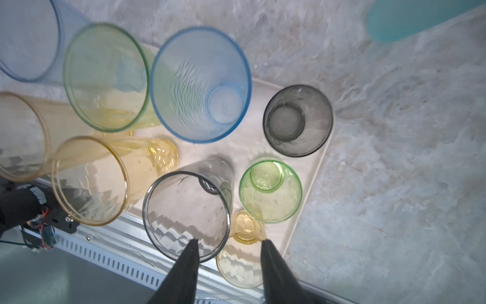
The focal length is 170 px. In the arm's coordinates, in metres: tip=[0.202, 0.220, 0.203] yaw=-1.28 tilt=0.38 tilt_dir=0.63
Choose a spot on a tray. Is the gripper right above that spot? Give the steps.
Tray: pixel (245, 146)
Where the gripper would land: (249, 172)
Offset right in the picture ≈ -0.006 m
Offset up in the picture ≈ 0.040 m
Picture right, in the arm's axes = (cos(yaw), sin(yaw)) = (cos(-1.28), sin(-1.28)) = (0.287, -0.958)
Picture up, in the arm's axes = (-sin(yaw), cos(yaw)) = (0.958, 0.287)
Move = offset right × picture right + offset up × picture up = -0.006 × (0.287, -0.958) + 0.040 × (0.958, 0.287) = (0.037, 0.017) m
New position = tip + move = (0.202, 0.220) + (0.037, 0.017) = (0.239, 0.237) m
Length of the move = √(0.037² + 0.017²) = 0.041 m
Lined up (within 0.02 m)? 0.041 ≥ 0.02, so no
